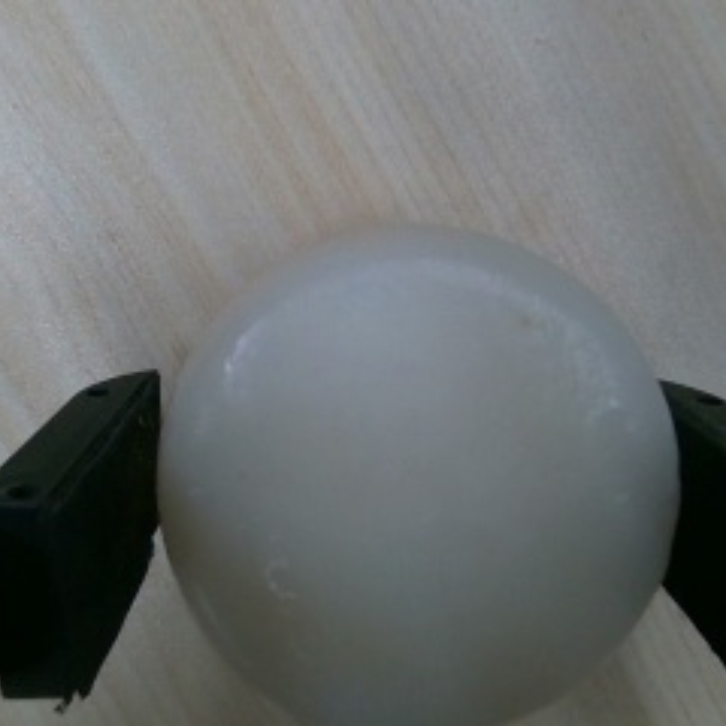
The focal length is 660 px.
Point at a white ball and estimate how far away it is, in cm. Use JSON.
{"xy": [418, 476], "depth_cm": 7.0}
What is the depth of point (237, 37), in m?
0.104
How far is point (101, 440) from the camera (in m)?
0.076
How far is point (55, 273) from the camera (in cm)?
10.9
